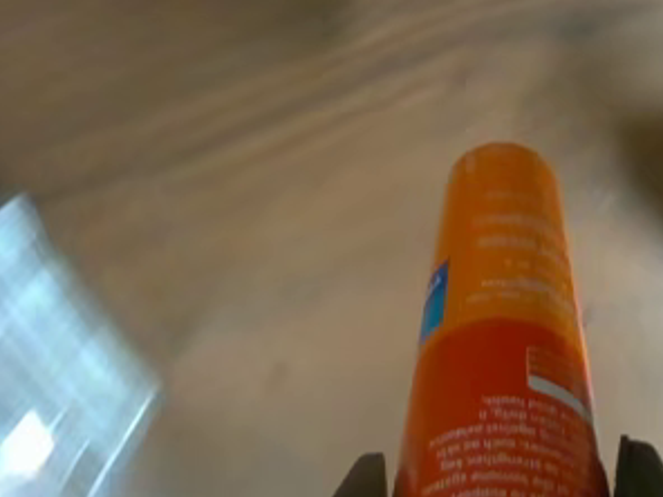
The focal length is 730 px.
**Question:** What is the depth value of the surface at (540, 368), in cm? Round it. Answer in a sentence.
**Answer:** Along the camera's viewing axis, the surface at (540, 368) is 8 centimetres out.

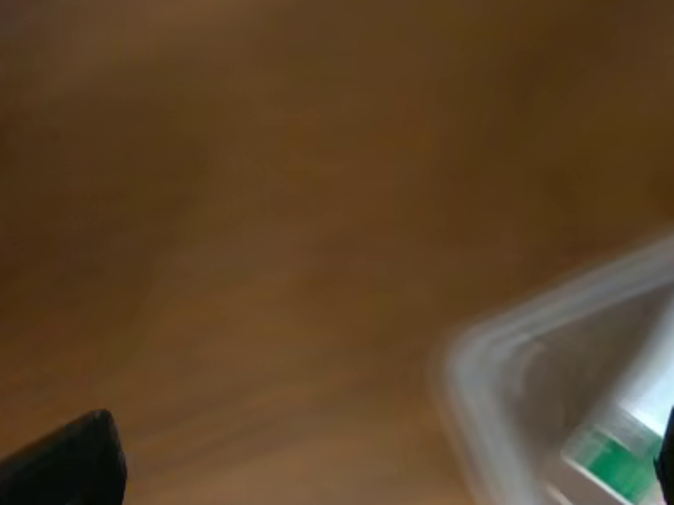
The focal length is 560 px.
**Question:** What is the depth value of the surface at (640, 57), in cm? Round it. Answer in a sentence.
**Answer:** Along the camera's viewing axis, the surface at (640, 57) is 32 centimetres out.

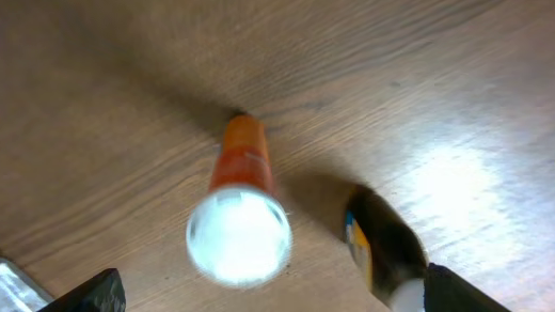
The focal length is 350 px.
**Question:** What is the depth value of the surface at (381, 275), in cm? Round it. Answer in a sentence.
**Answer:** Along the camera's viewing axis, the surface at (381, 275) is 20 centimetres out.

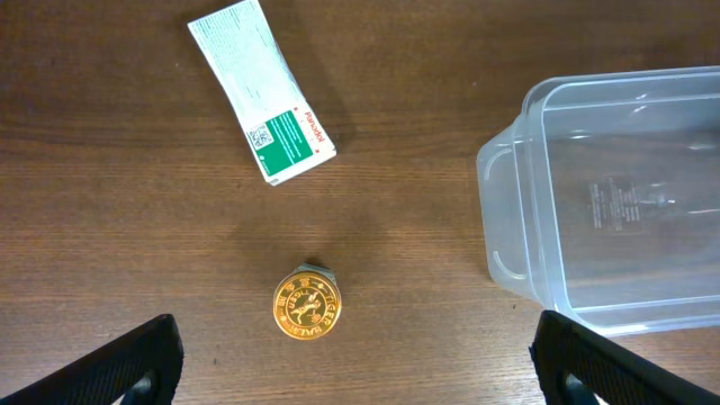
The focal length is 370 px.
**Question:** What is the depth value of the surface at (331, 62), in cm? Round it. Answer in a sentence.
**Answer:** Along the camera's viewing axis, the surface at (331, 62) is 28 centimetres out.

